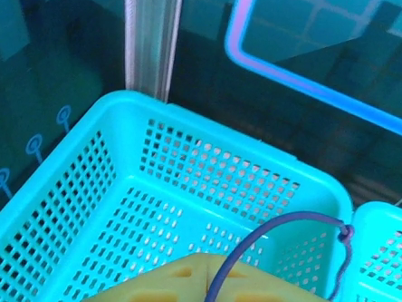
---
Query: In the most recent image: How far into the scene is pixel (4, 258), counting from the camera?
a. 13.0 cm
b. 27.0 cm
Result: b.
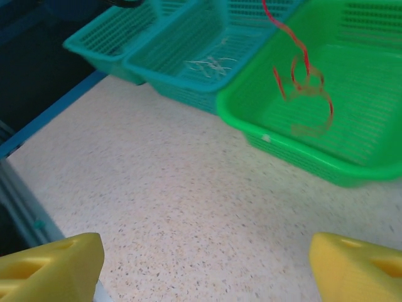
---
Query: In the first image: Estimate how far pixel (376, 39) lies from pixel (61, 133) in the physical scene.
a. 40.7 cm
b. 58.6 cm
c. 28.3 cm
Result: c.
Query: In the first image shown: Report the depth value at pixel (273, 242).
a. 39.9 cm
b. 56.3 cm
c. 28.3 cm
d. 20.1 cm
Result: a.
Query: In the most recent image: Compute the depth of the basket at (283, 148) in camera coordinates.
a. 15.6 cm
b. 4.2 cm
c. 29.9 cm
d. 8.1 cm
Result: c.
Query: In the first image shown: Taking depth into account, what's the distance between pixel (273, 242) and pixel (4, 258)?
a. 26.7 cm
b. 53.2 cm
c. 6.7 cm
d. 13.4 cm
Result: a.
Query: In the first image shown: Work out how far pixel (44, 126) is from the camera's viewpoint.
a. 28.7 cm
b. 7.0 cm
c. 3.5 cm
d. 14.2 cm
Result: a.
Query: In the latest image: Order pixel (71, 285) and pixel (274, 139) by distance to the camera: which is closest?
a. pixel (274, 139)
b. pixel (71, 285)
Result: b.
